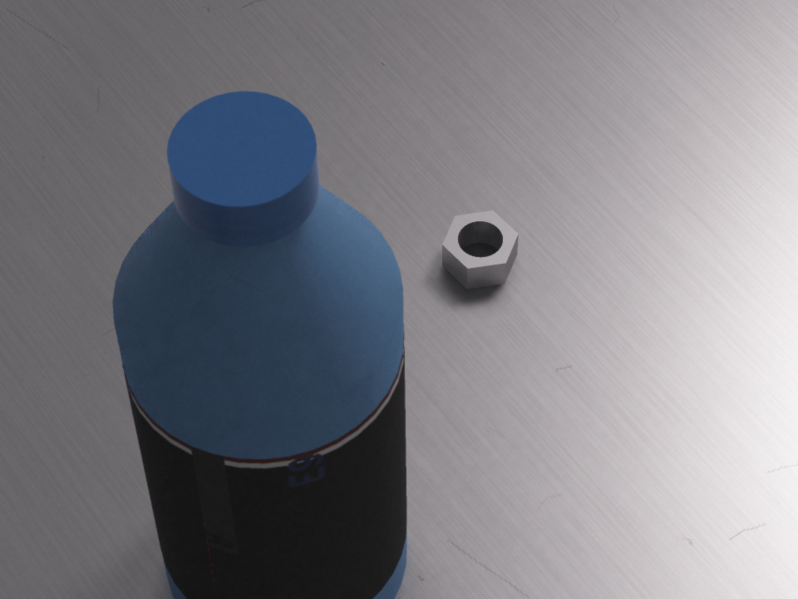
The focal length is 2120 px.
please estimate depth for the nut at column 480, row 232
Answer:
61.5 cm
please estimate depth for the bottle at column 266, row 368
Answer:
44.3 cm
please estimate depth for the spot at column 229, row 381
Answer:
44.4 cm
please estimate depth for the spot at column 386, row 448
Answer:
48.8 cm
please estimate depth for the spot at column 785, row 401
Answer:
58.6 cm
please estimate depth for the spot at column 203, row 127
Answer:
42.8 cm
What is the depth value of the spot at column 489, row 7?
Answer:
67.3 cm
